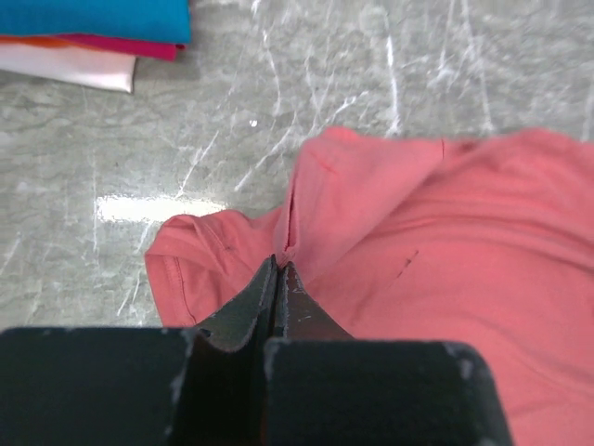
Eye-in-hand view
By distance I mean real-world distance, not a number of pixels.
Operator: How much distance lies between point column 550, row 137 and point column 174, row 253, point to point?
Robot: 37.3 cm
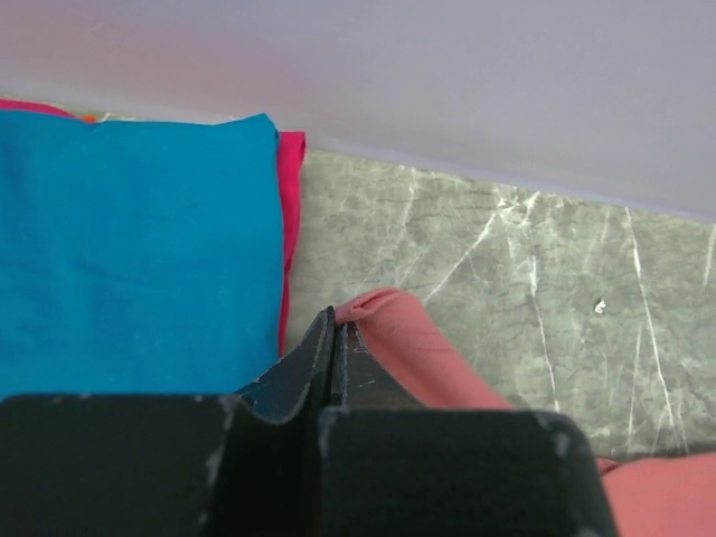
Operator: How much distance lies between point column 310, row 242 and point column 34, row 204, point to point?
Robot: 16.1 cm
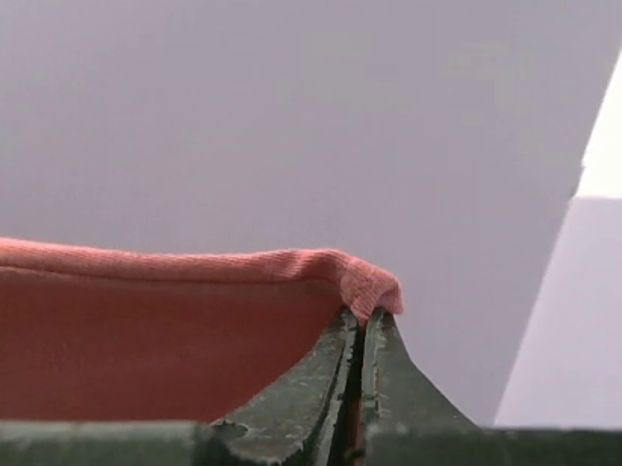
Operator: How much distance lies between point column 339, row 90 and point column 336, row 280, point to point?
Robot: 75.0 cm
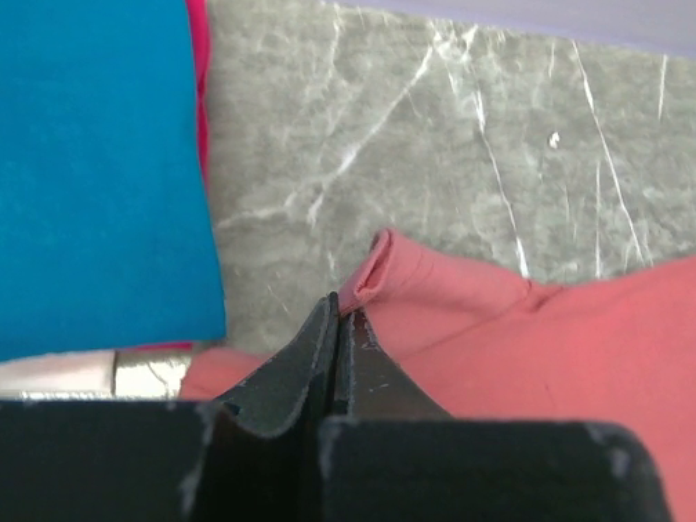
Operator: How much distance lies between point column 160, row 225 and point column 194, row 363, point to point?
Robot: 10.5 cm
